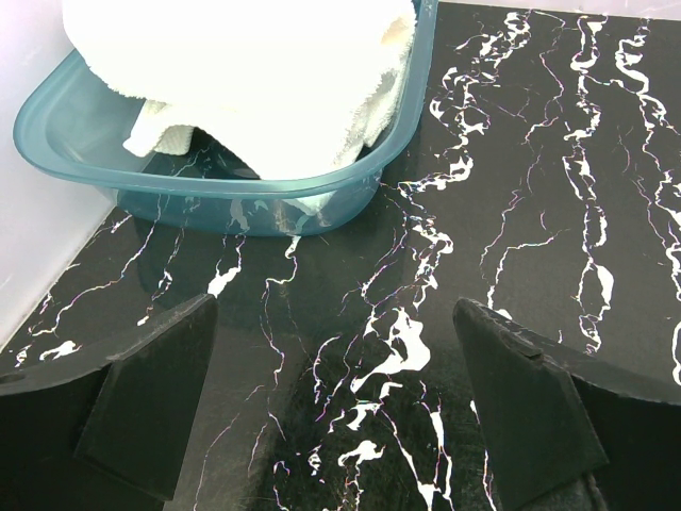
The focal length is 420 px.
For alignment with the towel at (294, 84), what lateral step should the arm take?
Left: 28 mm.

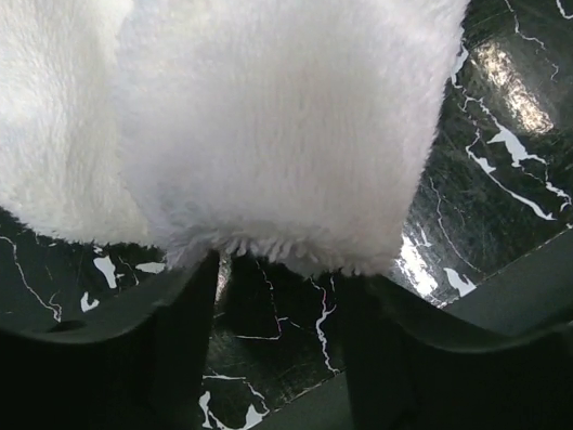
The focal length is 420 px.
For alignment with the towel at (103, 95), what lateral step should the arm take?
Left: 53 mm.

